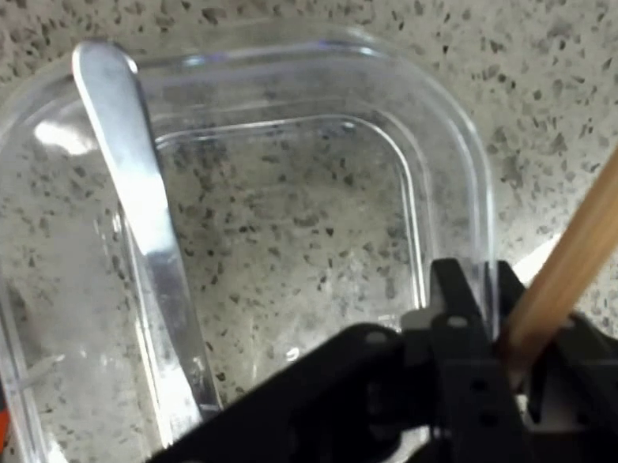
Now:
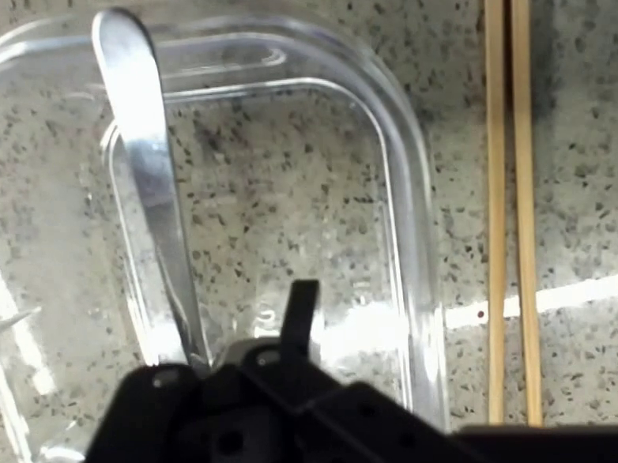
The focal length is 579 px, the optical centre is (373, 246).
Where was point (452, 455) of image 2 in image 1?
on the gripper
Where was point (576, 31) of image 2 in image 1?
out of view
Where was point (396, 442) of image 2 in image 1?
on the gripper
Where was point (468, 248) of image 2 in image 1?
out of view
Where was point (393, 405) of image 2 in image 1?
on the gripper
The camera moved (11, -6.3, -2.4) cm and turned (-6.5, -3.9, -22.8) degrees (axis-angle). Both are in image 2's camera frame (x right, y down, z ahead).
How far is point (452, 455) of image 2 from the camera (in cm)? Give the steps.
Same point in image 1: it moves with the camera, so can't triangulate
Depth by eye ≈ 8.1 cm
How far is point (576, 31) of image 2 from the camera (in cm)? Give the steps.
Same point in image 1: out of view, so can't triangulate
Depth by eye ≈ 17.8 cm
